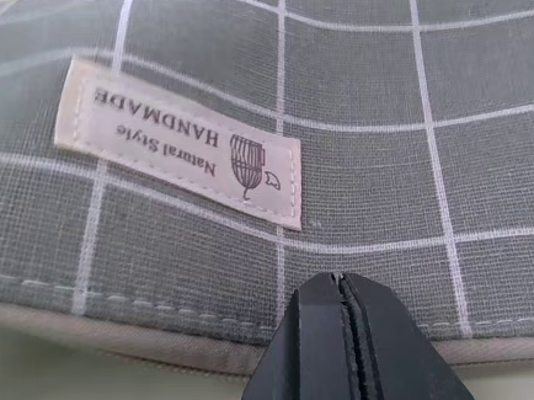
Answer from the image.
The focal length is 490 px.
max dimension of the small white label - 52 mm
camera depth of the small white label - 97 mm
